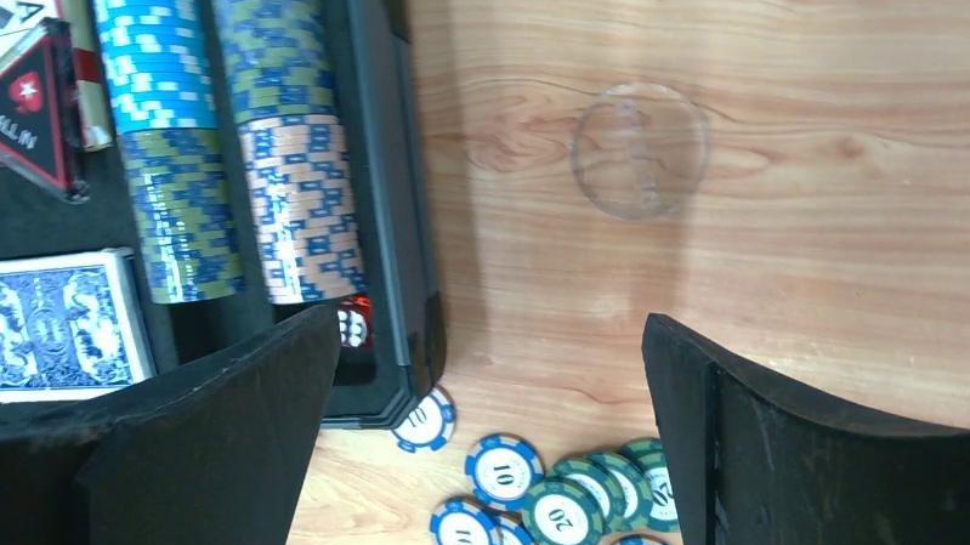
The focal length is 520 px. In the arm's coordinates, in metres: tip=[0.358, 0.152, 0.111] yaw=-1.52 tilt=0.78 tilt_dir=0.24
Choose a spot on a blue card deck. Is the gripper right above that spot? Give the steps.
Blue card deck: at (73, 338)
Spot straight below the gripper: (538, 272)
Offset right in the picture ≈ -0.195 m
Offset up in the picture ≈ -0.023 m
Picture right, in the arm's axes = (cos(yaw), sin(yaw)) = (cos(-1.52), sin(-1.52)) = (0.051, -0.999)
Picture up, in the arm's axes = (-sin(yaw), cos(yaw)) = (0.999, 0.051)
Move = offset right · picture right + offset up · picture up = -0.195 · (0.051, -0.999) + (-0.023) · (0.999, 0.051) = (-0.033, 0.194) m
Target = tip + move = (0.358, 0.152) + (-0.033, 0.194) = (0.325, 0.346) m
Length of the move = √((-0.033)² + 0.194²) = 0.197 m
Lined up (within 0.02 m)? 0.197 ≥ 0.02, so no
